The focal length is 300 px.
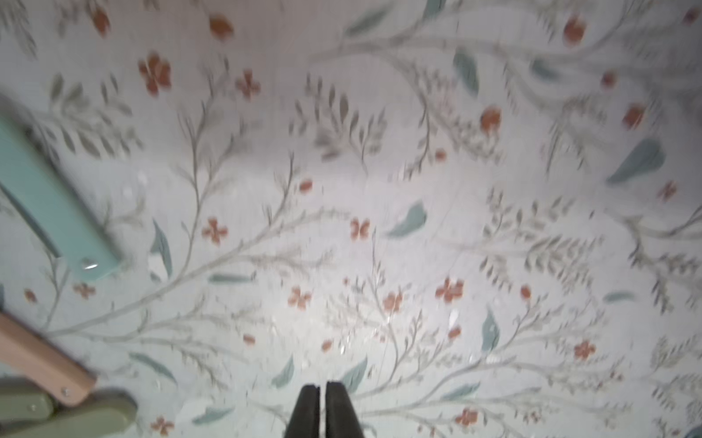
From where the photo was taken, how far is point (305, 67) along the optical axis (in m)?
0.149

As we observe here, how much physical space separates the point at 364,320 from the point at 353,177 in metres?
0.083

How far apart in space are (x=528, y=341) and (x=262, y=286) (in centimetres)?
17.0

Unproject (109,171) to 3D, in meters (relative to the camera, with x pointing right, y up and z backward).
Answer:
(-0.130, 0.024, -0.152)

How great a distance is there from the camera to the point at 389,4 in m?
0.146

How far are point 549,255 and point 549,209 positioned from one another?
26 millimetres

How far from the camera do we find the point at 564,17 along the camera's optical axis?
153 mm

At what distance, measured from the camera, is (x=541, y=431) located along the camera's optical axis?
21.2 cm

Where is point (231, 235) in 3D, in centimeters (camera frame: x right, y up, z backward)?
(-6.9, -0.9, -16.5)

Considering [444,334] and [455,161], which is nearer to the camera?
[455,161]

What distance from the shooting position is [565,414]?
0.210 meters

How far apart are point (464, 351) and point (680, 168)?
14.9 cm

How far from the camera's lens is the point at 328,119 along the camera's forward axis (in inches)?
6.11

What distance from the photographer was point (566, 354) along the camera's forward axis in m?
0.198

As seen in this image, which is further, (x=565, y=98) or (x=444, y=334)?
(x=444, y=334)

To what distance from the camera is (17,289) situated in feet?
0.532

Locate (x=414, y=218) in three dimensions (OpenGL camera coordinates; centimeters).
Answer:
(3.4, 0.0, -17.0)

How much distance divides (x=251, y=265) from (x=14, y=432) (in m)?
0.192

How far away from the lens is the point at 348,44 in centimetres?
14.8

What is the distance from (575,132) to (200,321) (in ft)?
0.763

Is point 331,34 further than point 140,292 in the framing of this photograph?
No
